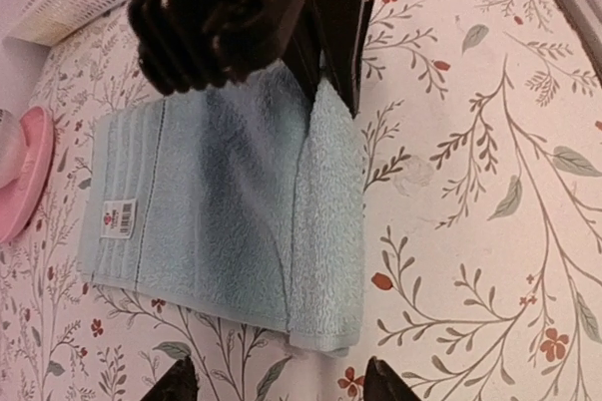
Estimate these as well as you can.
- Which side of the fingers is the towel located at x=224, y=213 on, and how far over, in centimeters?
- left 3 centimeters
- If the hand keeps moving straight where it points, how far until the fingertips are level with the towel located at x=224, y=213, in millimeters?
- 119 millimeters
